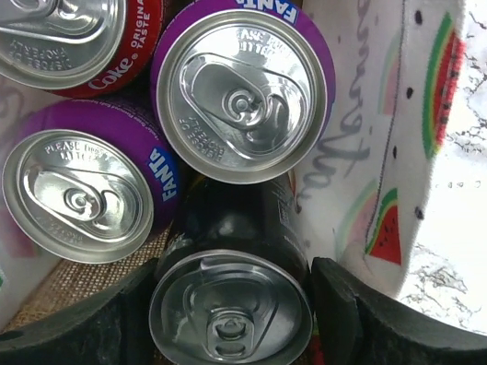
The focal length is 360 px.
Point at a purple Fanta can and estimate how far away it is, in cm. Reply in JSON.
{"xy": [244, 70], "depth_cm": 11.0}
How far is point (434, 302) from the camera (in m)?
0.308
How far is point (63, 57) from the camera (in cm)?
10.6
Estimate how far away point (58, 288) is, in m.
0.148
